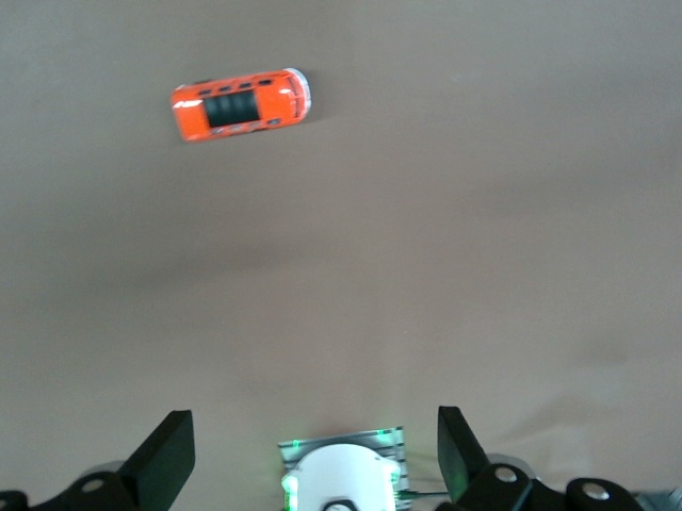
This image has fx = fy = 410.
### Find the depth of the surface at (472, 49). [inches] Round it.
16 in

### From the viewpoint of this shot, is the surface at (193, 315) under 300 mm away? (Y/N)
N

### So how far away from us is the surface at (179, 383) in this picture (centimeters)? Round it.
57 cm

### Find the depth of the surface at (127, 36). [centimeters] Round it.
38 cm

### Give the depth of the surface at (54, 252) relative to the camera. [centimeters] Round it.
47 cm

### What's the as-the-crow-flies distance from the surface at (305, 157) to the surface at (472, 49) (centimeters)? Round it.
20 cm

